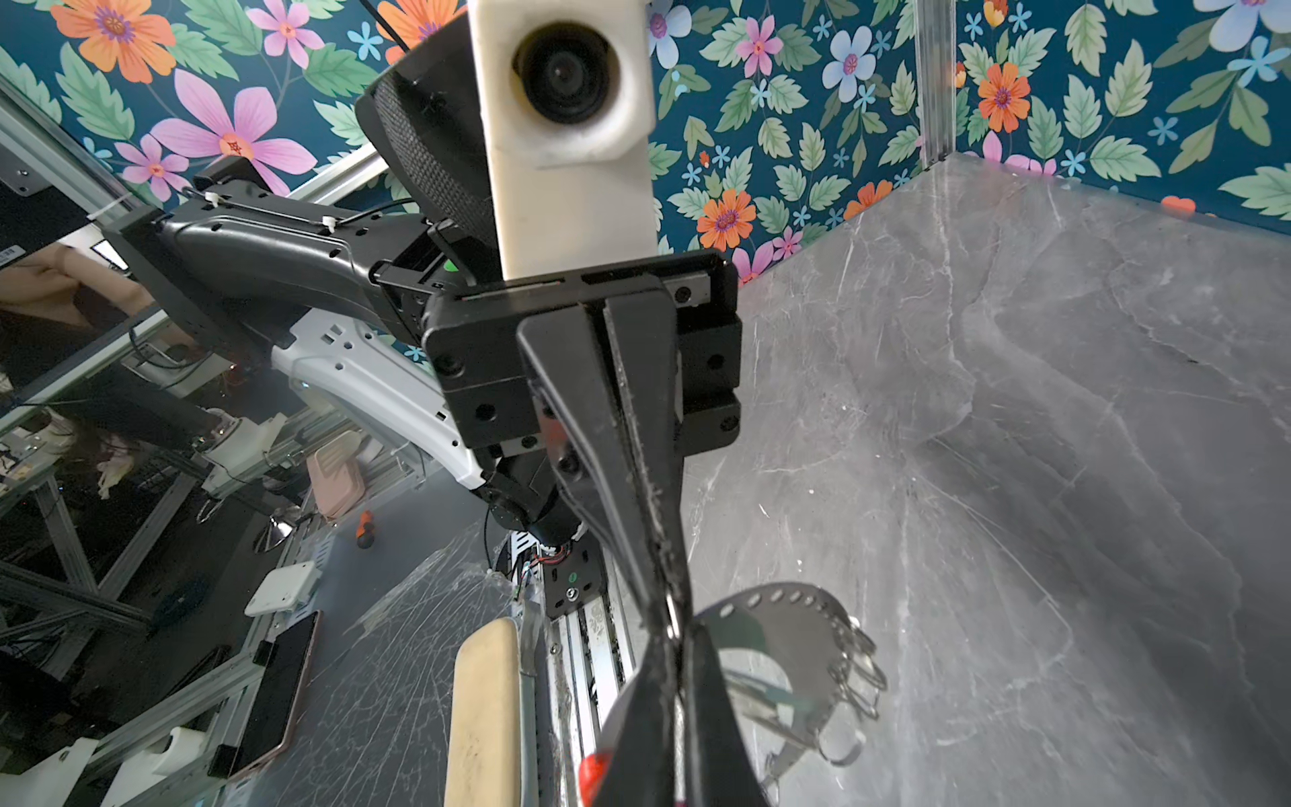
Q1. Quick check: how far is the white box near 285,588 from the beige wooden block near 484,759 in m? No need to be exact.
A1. ~0.52 m

